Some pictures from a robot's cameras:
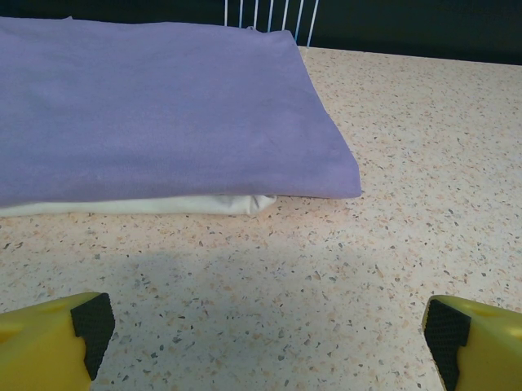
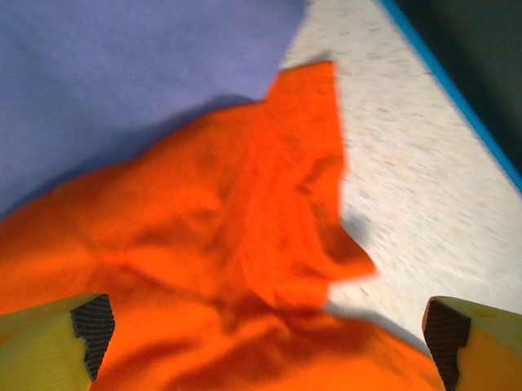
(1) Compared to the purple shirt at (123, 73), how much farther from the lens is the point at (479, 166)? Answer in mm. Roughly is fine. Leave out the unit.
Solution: 165
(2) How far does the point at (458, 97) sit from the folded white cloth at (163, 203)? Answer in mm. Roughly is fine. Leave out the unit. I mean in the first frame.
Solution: 351
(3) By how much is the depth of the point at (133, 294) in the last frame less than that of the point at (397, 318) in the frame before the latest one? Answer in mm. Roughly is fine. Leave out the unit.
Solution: 30
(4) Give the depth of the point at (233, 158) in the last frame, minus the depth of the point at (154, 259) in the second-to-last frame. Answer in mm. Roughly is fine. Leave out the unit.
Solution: -27
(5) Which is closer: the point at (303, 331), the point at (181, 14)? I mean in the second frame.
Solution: point at (181, 14)
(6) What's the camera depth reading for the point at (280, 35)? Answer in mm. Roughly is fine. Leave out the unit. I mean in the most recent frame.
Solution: 139
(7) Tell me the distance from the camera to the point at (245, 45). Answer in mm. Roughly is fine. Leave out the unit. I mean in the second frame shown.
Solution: 134
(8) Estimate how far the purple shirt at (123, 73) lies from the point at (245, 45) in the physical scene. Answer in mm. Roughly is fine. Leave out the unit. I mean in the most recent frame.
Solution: 51
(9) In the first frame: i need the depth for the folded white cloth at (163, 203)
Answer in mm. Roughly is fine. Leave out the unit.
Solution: 195
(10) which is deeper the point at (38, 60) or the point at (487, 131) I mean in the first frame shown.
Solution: point at (487, 131)
